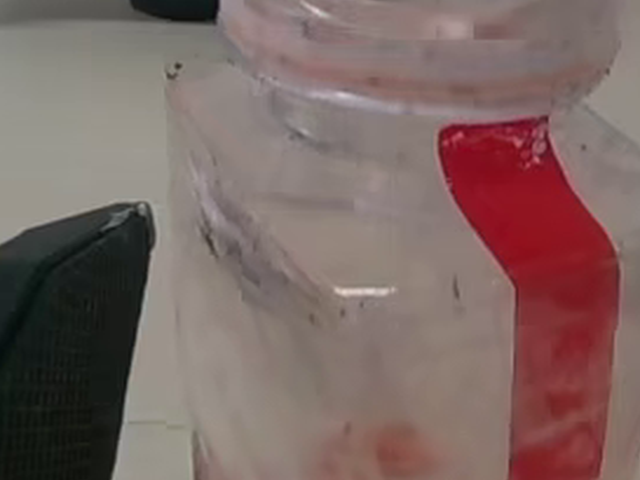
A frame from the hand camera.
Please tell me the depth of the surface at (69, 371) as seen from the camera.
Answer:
About 80 millimetres.
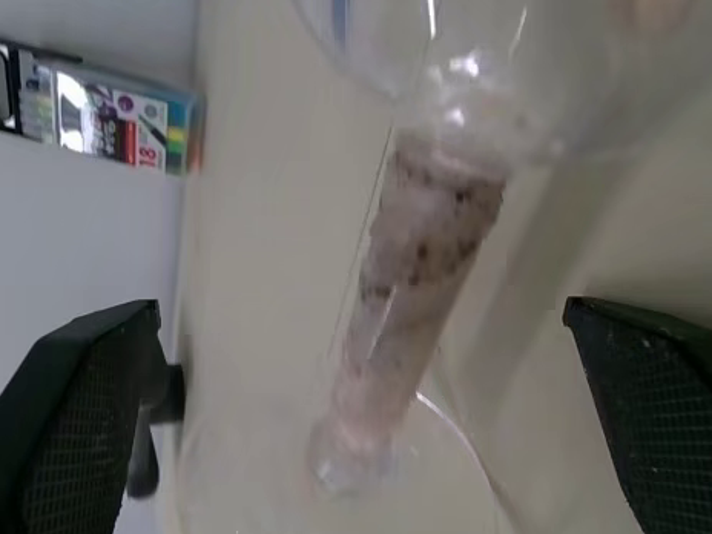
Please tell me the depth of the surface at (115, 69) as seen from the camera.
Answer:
About 505 millimetres.
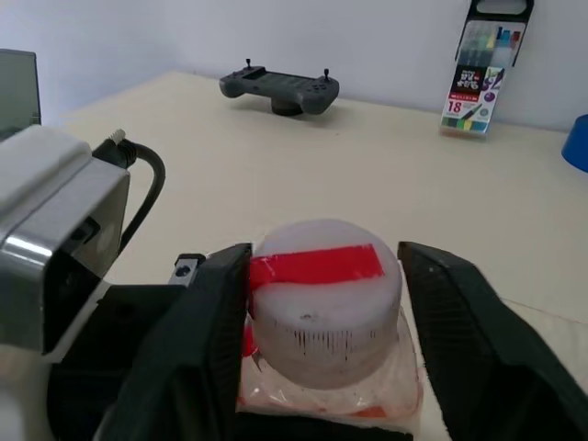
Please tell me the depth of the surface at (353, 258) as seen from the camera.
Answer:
About 94 millimetres.
